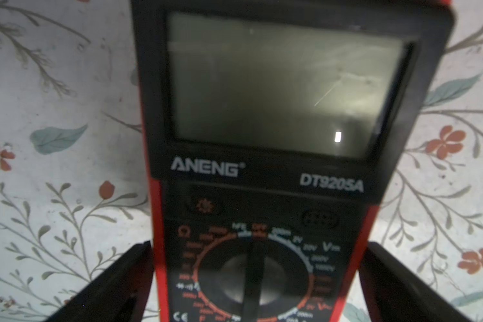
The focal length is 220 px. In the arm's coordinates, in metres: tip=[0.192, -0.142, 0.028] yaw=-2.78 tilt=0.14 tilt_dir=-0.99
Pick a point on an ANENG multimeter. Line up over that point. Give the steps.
ANENG multimeter: pixel (238, 135)
Where the gripper would land: (252, 254)
Offset right in the picture ≈ -0.004 m
Offset up in the picture ≈ 0.055 m
Picture right, in the arm's axes = (cos(yaw), sin(yaw)) = (cos(-2.78), sin(-2.78)) = (-0.935, -0.354)
Picture up, in the arm's axes = (-sin(yaw), cos(yaw)) = (0.354, -0.935)
Move = offset right × picture right + offset up × picture up = -0.004 × (-0.935, -0.354) + 0.055 × (0.354, -0.935) = (0.023, -0.050) m
Target = tip + move = (0.192, -0.142) + (0.023, -0.050) = (0.215, -0.192) m
Length of the move = √(0.023² + (-0.050)²) = 0.055 m
Lined up before the move (within 0.02 m)? 0.055 ≥ 0.02, so no
